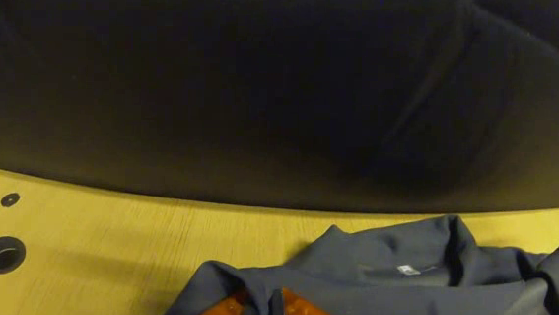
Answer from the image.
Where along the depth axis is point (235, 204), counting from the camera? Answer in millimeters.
approximately 302 millimetres
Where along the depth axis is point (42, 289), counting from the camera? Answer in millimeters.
approximately 183 millimetres
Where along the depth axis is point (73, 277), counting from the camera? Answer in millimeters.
approximately 204 millimetres
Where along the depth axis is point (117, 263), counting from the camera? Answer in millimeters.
approximately 230 millimetres
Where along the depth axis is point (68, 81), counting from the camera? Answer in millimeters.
approximately 184 millimetres
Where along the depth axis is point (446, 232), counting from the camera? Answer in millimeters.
approximately 294 millimetres
